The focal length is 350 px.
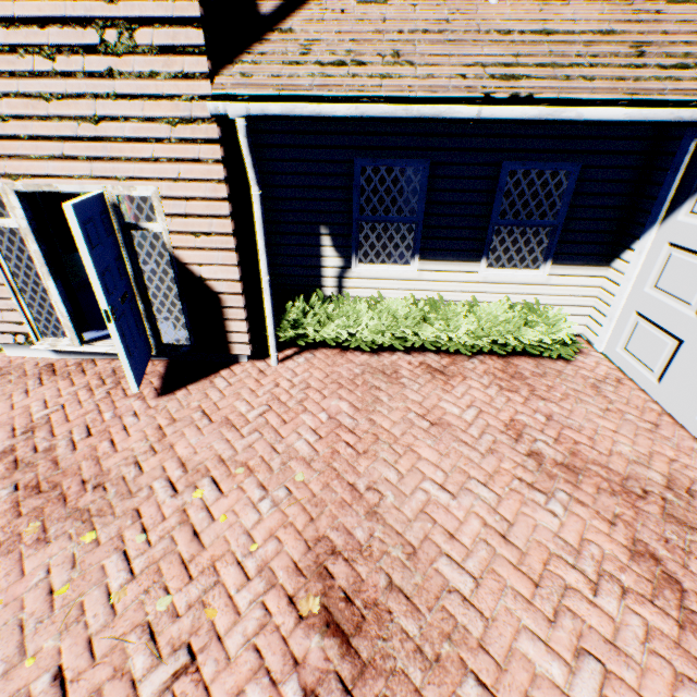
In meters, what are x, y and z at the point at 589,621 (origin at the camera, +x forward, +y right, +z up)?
(2.46, 1.70, -1.92)

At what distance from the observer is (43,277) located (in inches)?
187

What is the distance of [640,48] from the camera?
11.6 feet

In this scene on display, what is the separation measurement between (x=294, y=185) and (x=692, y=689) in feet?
19.8

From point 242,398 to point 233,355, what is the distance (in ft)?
3.16

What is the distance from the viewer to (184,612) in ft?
8.23

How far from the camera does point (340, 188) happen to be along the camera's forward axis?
5.02m

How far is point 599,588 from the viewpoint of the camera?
263 centimetres

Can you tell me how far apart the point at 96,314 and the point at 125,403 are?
2.78m

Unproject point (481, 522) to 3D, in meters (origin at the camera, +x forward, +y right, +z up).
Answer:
(3.10, 1.19, -1.54)

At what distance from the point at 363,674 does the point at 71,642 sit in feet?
6.49

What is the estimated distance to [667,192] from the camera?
4.33 m

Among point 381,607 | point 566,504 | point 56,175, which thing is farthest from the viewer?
point 56,175

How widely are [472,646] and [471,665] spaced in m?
0.11

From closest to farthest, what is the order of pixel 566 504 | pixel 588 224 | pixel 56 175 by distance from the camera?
1. pixel 566 504
2. pixel 56 175
3. pixel 588 224

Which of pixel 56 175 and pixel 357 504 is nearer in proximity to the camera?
pixel 357 504

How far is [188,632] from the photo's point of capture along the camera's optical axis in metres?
2.41

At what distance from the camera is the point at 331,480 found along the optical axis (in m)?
3.48

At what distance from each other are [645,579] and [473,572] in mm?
1309

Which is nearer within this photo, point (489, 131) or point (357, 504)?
point (357, 504)

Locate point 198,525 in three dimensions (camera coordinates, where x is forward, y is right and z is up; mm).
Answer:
(3078, -1323, -1563)

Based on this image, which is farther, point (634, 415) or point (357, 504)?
point (634, 415)

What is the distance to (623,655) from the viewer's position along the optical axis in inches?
90.3
